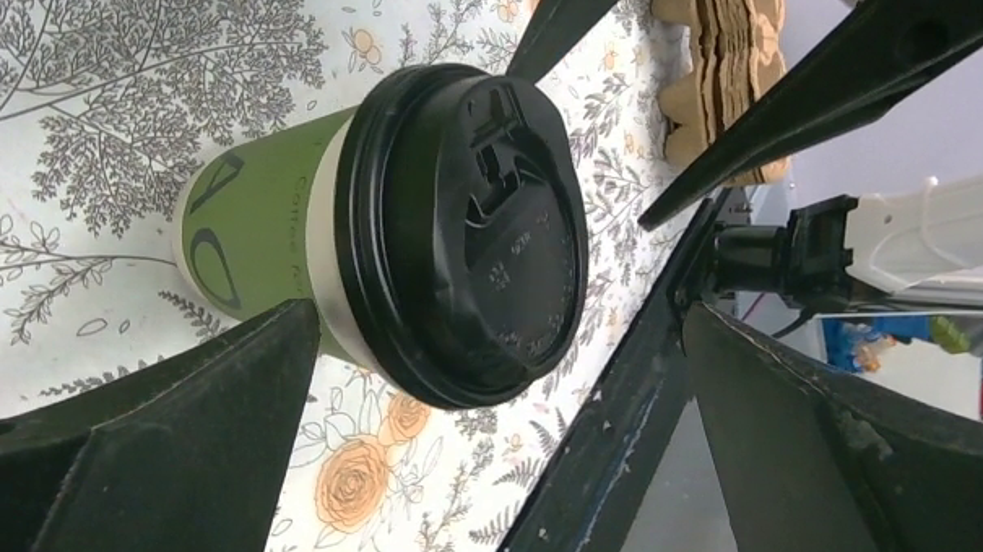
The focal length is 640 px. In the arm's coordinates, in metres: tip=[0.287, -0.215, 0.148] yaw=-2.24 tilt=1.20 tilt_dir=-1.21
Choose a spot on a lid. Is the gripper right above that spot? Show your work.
Lid: pixel (460, 210)
Spot straight below the gripper: (496, 316)
Offset right in the picture: about -0.014 m
Offset up in the picture: about 0.024 m
Picture right, in the arm's axes = (cos(yaw), sin(yaw)) = (cos(-2.24), sin(-2.24)) = (-0.620, -0.784)
Picture up, in the arm's axes = (-sin(yaw), cos(yaw)) = (0.784, -0.620)
Move = offset right * picture right + offset up * picture up = -0.014 * (-0.620, -0.784) + 0.024 * (0.784, -0.620) = (0.027, -0.004) m
Target = tip + move = (0.287, -0.215) + (0.027, -0.004) = (0.314, -0.219) m
Distance to move = sqrt(0.027^2 + (-0.004)^2) = 0.027 m
Lined up (within 0.02 m)? 0.027 >= 0.02, so no
